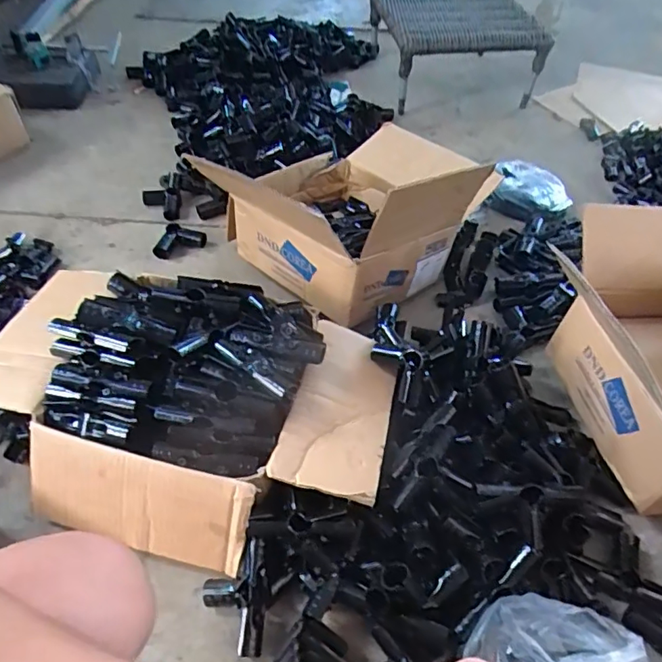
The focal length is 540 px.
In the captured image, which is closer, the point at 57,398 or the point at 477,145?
the point at 57,398

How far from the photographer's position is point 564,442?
737mm

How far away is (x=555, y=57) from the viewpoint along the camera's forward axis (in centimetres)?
208.5

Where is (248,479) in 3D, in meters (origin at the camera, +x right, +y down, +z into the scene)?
(-0.101, 0.181, 0.661)

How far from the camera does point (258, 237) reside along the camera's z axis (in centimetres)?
101.4

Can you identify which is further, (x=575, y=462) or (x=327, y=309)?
(x=327, y=309)

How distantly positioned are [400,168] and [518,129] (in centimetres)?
51.2

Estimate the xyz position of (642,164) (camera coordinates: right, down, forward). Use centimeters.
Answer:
(77.6, -41.6, 135.1)

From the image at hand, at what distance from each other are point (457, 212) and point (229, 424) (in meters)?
0.544

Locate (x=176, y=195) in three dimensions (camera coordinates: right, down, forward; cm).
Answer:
(-34.6, -30.2, 121.2)

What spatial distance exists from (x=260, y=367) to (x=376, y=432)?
17.8 centimetres

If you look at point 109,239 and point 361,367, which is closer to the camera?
point 361,367

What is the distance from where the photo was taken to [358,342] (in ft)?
2.721

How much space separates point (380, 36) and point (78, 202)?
1096mm

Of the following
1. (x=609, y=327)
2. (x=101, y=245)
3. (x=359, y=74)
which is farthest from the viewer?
(x=359, y=74)

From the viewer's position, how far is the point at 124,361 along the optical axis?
707 millimetres

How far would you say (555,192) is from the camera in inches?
49.24

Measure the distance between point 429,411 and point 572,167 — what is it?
1080 mm

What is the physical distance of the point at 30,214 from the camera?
48.04 inches

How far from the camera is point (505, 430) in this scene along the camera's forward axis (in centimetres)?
74.9

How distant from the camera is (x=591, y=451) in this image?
82.4 cm

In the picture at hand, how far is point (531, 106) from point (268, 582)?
1515 millimetres

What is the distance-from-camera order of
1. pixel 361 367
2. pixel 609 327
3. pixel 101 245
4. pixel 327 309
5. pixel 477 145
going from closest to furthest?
pixel 609 327, pixel 361 367, pixel 327 309, pixel 101 245, pixel 477 145
